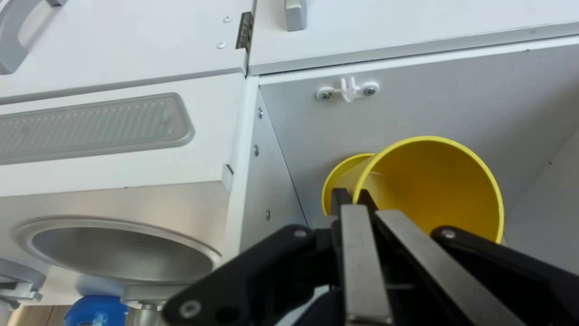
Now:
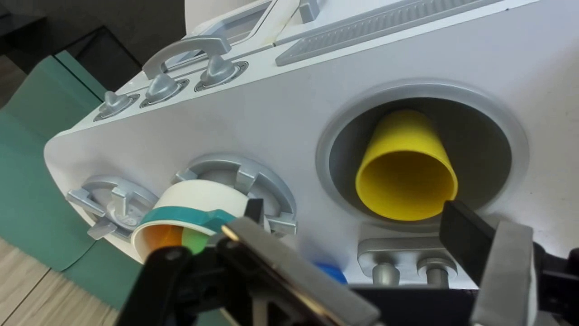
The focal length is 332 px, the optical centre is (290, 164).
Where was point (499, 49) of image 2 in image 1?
[135, 205]
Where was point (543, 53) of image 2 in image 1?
[176, 209]
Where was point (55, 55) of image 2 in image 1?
out of view
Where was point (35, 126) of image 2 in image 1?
out of view
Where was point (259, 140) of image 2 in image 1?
out of view
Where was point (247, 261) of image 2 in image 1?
on the gripper
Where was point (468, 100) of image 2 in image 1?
[133, 229]
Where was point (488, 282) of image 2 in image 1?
on the gripper
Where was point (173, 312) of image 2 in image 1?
on the gripper
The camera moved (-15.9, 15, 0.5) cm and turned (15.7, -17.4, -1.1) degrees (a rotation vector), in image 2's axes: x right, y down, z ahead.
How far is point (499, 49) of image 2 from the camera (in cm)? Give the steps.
Same point in image 1: (135, 205)
Lens distortion: small
Without the rotation = (135, 205) rotated by (-15.7, 17.4, 1.1) degrees = (238, 293)
Parallax in x = 238 - 499 = -261 px
Pixels from centre = 238 - 290 = -52 px
Depth = (focal length * move right - pixels from centre * move ahead) / parallax = (332 * (-15.9) - (-52) * 0.5) / (-261) = (-5278.8 - (-26)) / (-261) = -5252.8 / (-261) = 20.1 cm
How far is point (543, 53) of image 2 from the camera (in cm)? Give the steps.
Same point in image 1: (176, 209)
Lens distortion: small
Without the rotation = (176, 209) rotated by (-15.7, 17.4, 1.1) degrees = (275, 301)
Parallax in x = 275 - 543 = -268 px
Pixels from centre = 275 - 290 = -15 px
Depth = (focal length * move right - pixels from centre * move ahead) / parallax = (332 * (-15.9) - (-15) * 0.5) / (-268) = (-5278.8 - (-7.5)) / (-268) = -5271.3 / (-268) = 19.7 cm
